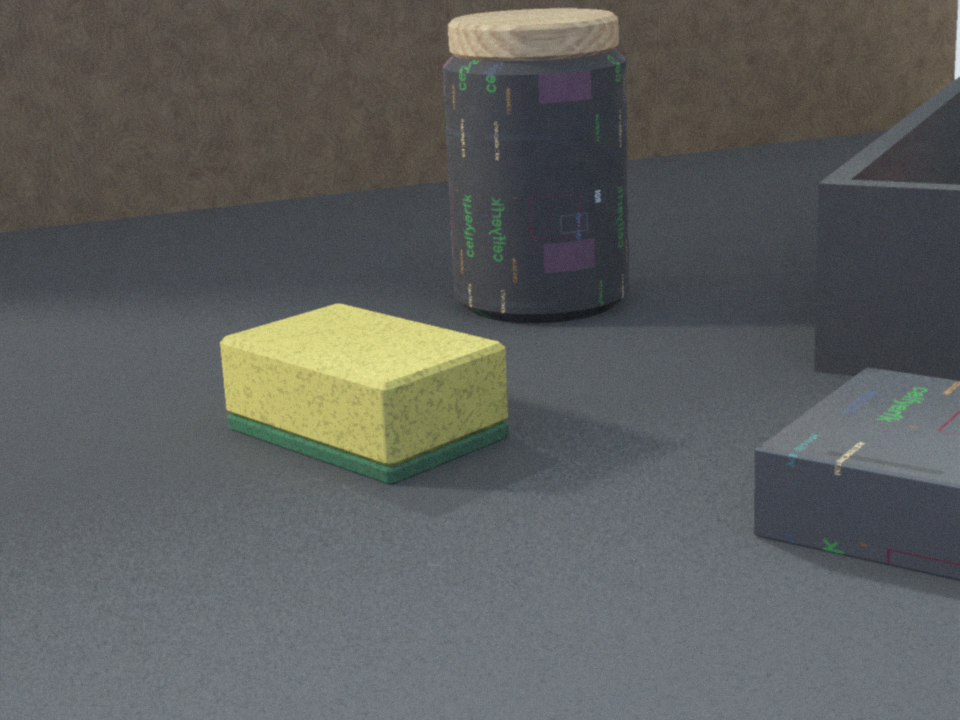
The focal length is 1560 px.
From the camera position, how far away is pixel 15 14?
89.4cm

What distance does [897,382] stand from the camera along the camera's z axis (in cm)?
51.0

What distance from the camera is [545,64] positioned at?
657mm

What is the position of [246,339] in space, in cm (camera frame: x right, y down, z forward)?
(-8.4, -0.7, 56.5)

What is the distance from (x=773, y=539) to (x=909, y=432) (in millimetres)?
52

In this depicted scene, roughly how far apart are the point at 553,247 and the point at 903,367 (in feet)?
0.529

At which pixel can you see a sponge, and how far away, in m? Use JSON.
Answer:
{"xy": [366, 390], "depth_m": 0.515}

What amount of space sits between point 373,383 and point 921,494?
0.587 ft

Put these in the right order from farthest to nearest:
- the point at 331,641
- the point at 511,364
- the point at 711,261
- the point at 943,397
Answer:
the point at 711,261, the point at 511,364, the point at 943,397, the point at 331,641

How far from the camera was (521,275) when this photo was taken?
68.3 cm

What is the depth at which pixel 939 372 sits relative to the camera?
1.941ft

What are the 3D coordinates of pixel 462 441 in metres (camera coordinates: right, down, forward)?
(-0.006, 0.028, 0.541)

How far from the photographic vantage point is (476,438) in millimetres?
545

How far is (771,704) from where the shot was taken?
0.377 m

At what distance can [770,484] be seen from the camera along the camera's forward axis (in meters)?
0.461

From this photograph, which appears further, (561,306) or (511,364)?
(561,306)

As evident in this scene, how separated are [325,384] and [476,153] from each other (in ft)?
0.598
